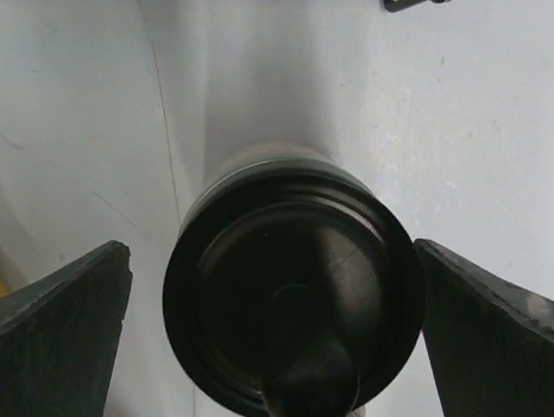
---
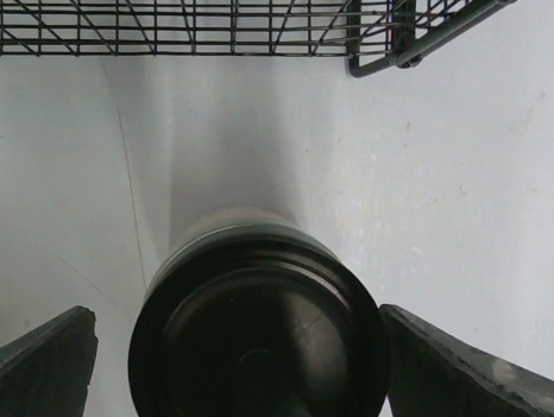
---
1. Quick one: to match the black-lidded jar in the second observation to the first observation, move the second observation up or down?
up
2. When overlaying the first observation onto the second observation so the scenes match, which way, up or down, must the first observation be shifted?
down
